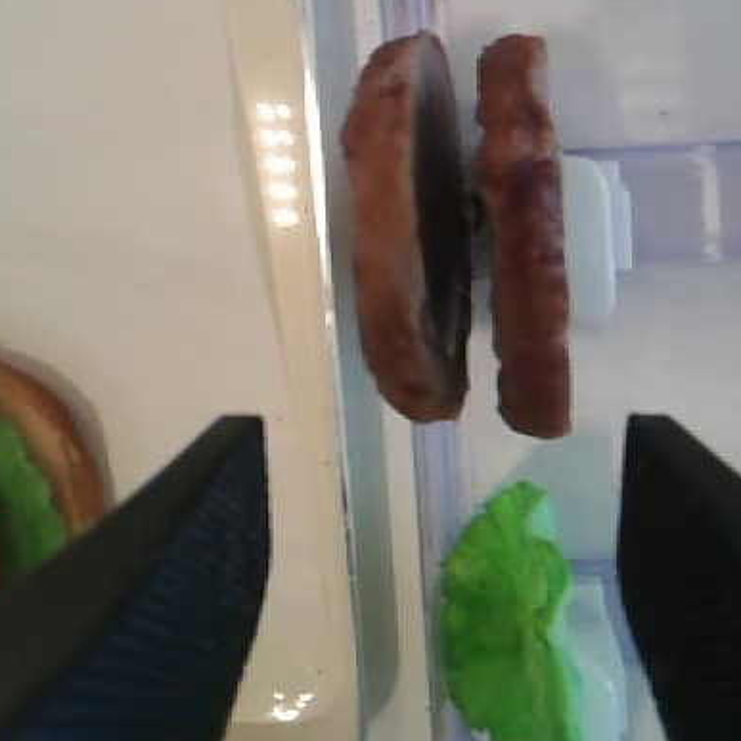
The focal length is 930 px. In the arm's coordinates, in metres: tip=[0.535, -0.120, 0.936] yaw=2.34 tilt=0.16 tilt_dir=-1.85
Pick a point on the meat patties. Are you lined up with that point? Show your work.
Meat patties: pixel (460, 238)
Where the gripper would land: (471, 313)
Gap right in the picture ≈ -0.003 m
Gap up in the picture ≈ 0.014 m
Picture right, in the arm's axes = (cos(yaw), sin(yaw)) = (cos(2.34), sin(2.34)) = (-0.696, 0.718)
Picture up, in the arm's axes = (-sin(yaw), cos(yaw)) = (-0.718, -0.696)
Move = gap right · picture right + gap up · picture up = -0.003 · (-0.696, 0.718) + 0.014 · (-0.718, -0.696) = (-0.008, -0.012) m
Goal = tip + move = (0.535, -0.120) + (-0.008, -0.012) = (0.527, -0.132) m
Distance to move = √((-0.008)² + (-0.012)²) = 0.014 m
Lined up (within 0.02 m)? 0.014 < 0.02, so yes
